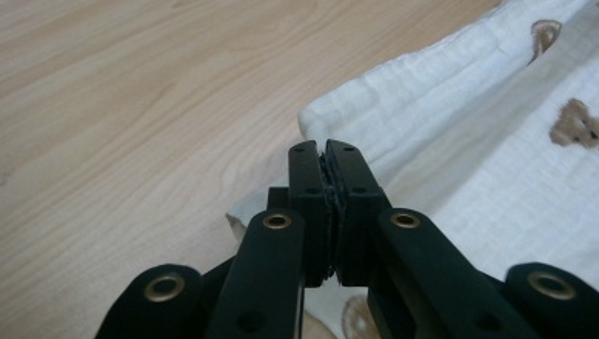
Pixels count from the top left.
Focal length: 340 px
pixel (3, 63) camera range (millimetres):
210
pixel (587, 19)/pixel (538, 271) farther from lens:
pixel (587, 19)
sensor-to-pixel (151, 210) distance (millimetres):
166
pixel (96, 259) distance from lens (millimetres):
154
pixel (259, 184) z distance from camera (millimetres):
175
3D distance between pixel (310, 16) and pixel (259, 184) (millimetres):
137
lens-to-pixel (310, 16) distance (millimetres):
240
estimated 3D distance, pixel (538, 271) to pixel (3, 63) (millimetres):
288
